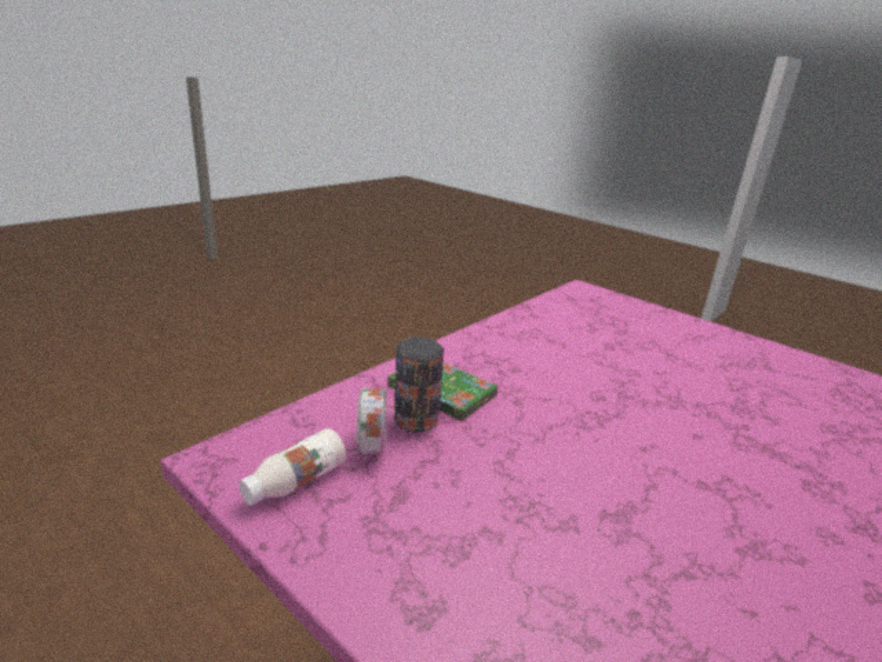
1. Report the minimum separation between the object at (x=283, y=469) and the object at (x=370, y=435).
1.7 cm
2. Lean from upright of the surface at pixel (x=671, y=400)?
90 deg
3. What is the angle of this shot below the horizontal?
25 deg
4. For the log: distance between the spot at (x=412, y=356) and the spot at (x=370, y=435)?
11.7 cm
